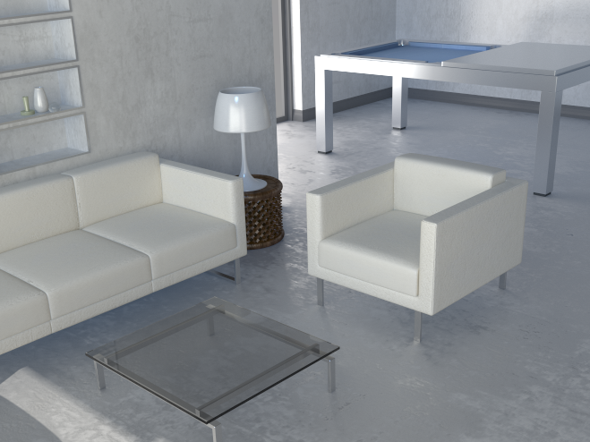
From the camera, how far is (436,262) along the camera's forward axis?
3485mm

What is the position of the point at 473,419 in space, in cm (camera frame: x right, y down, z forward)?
(69, 77, 306)

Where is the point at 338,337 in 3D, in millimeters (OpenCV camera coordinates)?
(206, 550, 3722)

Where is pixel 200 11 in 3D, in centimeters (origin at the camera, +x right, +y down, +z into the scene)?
(-57, -125, 481)

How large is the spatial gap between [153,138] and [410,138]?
3204 mm

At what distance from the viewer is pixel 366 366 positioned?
11.4 ft

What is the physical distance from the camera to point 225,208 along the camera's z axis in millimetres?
4221

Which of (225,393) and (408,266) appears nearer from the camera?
(225,393)

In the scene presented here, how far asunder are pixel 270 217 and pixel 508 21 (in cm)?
436

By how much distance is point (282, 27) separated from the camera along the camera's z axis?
789 cm

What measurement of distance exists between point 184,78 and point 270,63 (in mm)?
743

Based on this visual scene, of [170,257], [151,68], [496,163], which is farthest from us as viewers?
[496,163]

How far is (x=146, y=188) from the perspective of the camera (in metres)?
4.47

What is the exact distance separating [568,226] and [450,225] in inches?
72.3

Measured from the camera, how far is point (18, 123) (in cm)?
407

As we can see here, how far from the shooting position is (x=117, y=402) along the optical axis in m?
3.23

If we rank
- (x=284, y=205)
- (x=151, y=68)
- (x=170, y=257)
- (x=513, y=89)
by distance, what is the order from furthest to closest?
(x=513, y=89), (x=284, y=205), (x=151, y=68), (x=170, y=257)

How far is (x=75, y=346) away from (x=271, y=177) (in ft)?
5.96

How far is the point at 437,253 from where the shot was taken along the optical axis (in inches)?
137

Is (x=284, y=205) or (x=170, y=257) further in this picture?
(x=284, y=205)

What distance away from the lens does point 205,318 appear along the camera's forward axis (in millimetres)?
3529

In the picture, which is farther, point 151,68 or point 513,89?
point 513,89

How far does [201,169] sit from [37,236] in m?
0.96
